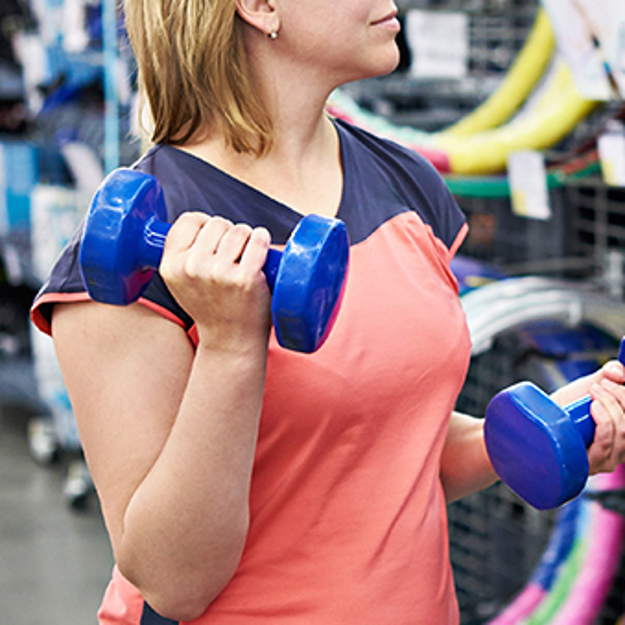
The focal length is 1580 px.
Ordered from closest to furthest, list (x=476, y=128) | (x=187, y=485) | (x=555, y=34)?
(x=187, y=485) → (x=555, y=34) → (x=476, y=128)

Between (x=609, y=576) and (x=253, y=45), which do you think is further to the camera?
(x=609, y=576)

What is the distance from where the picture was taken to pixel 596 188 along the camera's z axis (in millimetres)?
4014

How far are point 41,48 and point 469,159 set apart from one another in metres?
2.95

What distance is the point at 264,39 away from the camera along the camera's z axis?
57.5 inches

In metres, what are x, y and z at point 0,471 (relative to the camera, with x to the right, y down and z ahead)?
(-1.20, 0.61, 6.15)

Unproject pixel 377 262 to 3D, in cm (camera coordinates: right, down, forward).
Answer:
(6, -5, 148)

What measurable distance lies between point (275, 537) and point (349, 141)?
0.43 metres

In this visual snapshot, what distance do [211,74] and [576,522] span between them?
7.13 feet

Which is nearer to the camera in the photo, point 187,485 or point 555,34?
point 187,485

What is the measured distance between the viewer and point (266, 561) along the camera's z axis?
1426 millimetres

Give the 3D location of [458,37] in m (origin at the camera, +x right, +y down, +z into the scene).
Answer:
(0.34, -0.65, 3.73)

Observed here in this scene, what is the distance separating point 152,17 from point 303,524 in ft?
1.56

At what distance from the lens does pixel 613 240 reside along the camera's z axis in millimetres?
4109

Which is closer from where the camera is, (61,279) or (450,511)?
(61,279)

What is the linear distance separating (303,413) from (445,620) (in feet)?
0.91

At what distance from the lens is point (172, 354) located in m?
1.34

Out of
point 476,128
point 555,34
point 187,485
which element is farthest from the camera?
point 476,128

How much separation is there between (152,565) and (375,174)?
0.46 meters

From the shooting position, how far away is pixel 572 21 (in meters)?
2.80

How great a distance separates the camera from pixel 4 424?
694 centimetres

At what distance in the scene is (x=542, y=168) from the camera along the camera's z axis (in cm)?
318

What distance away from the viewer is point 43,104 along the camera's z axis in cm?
601
